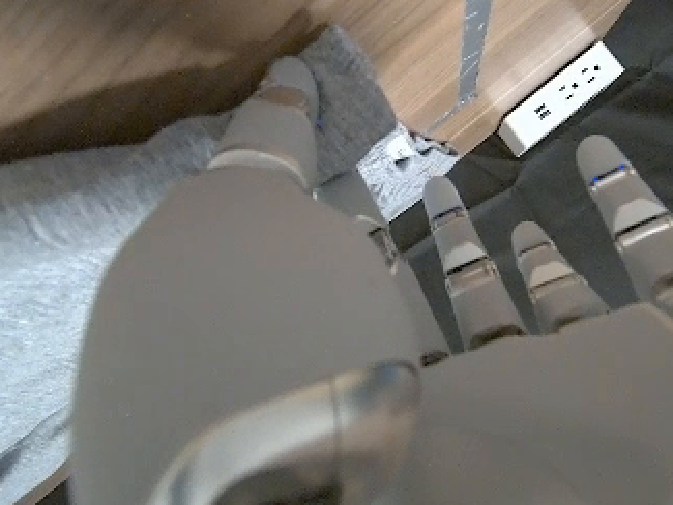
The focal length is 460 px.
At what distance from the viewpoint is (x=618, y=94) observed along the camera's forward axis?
0.567 metres

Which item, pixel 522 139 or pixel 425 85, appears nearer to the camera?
pixel 425 85

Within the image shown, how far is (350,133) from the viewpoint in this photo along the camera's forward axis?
154mm

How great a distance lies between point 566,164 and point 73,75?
0.606 metres

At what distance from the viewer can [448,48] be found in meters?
0.251

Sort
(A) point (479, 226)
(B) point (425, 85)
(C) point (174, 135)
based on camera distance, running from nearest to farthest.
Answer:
1. (C) point (174, 135)
2. (B) point (425, 85)
3. (A) point (479, 226)

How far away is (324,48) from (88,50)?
0.221 feet

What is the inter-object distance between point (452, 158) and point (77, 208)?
1.214 ft

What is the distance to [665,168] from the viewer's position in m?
0.551

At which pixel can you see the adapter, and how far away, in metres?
[564,92], 0.530 metres

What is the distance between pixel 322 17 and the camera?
152mm

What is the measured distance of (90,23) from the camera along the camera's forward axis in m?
0.106

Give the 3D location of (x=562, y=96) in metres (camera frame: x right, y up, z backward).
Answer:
(0.275, 0.175, -0.531)

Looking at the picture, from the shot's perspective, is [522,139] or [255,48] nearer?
[255,48]

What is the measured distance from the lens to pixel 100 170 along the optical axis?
13.0cm

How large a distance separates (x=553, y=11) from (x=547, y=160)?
1.025 feet

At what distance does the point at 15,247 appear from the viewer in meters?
0.122

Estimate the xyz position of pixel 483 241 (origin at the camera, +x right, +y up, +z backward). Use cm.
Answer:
(20.5, 1.5, -62.0)
